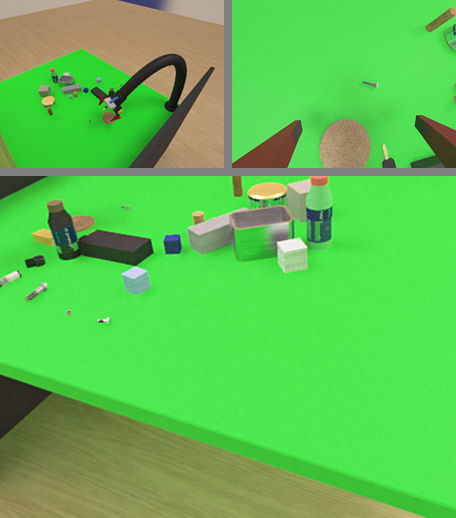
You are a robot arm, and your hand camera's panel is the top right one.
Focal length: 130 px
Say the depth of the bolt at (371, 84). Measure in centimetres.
24.9 centimetres.
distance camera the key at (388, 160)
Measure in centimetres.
22.8 centimetres.
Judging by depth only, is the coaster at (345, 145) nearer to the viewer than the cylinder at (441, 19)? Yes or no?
Yes.
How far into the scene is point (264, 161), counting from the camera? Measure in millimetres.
72 millimetres.
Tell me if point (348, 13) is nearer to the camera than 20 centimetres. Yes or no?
No.
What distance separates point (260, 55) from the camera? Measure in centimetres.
21.2 centimetres.
